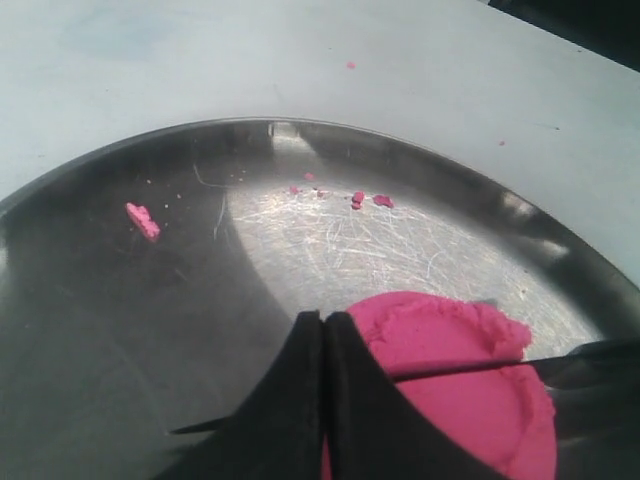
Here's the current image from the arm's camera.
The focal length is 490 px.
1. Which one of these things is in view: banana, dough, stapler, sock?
Dough
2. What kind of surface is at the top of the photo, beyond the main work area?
It is a plain, whitish flat surface with a few small pink specks on it.
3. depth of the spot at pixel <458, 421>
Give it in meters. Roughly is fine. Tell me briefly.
It's about 0.12m away.
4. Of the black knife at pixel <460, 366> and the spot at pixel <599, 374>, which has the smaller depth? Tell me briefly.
Going with the black knife at pixel <460, 366>.
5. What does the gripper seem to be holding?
A thin black knife-like tool
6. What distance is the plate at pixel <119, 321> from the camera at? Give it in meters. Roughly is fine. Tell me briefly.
0.14m, roughly.
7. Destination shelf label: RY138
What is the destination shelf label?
RY138
